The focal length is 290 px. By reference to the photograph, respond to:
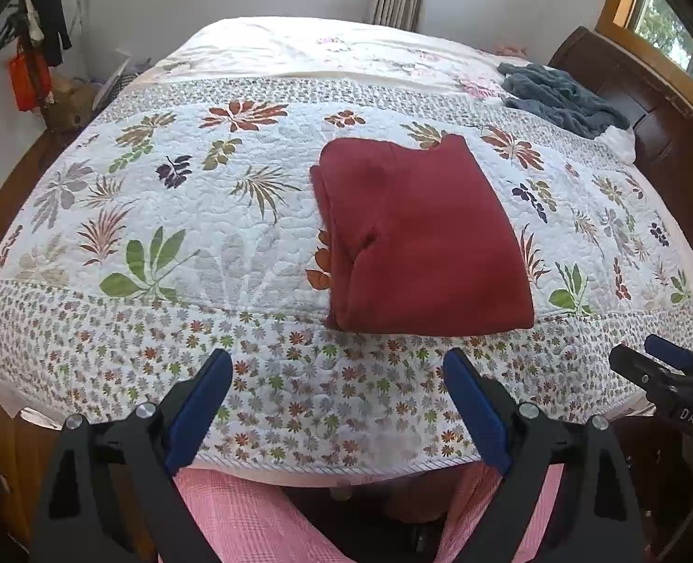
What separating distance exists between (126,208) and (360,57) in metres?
0.868

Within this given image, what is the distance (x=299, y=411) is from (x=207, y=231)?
226mm

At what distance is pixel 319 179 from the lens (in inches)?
14.35

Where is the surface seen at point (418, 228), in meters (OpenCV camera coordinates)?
(0.079, -0.057, 0.302)

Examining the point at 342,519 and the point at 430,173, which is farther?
the point at 342,519

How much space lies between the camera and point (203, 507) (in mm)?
179

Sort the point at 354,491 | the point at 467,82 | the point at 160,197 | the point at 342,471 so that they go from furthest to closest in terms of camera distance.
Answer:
the point at 467,82 > the point at 354,491 > the point at 160,197 > the point at 342,471

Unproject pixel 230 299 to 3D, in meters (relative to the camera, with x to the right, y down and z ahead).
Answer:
(-0.119, 0.019, 0.278)

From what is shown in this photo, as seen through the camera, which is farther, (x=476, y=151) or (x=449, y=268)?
(x=476, y=151)

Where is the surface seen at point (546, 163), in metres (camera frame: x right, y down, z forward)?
(0.481, -0.277, 0.520)

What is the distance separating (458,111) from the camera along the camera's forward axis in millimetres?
597

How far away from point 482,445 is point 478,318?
22.0 centimetres

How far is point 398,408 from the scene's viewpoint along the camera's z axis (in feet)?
0.837

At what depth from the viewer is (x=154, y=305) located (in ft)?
0.832

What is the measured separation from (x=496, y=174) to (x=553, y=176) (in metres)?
0.188

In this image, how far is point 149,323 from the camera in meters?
0.244

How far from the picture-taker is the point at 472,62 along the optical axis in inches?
35.44

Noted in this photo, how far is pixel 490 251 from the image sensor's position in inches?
11.38

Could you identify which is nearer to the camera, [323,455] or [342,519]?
[323,455]

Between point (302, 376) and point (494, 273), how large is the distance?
0.729ft

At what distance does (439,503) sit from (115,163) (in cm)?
78.9

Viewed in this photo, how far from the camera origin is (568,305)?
0.325 metres

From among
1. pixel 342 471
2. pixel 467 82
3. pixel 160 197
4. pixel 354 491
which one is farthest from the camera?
pixel 467 82
